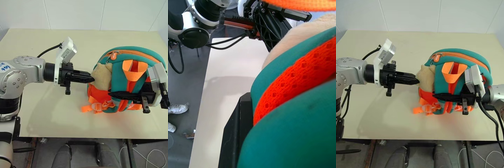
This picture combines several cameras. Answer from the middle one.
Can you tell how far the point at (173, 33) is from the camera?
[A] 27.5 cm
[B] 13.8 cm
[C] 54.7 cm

[A] 27.5 cm

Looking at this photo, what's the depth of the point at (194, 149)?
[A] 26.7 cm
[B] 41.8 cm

[A] 26.7 cm

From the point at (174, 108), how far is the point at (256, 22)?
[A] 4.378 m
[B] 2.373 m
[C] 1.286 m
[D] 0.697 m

[C] 1.286 m

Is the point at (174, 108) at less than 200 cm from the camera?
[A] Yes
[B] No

[A] Yes

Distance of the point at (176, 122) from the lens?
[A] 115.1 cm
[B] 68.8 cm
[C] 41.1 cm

[A] 115.1 cm

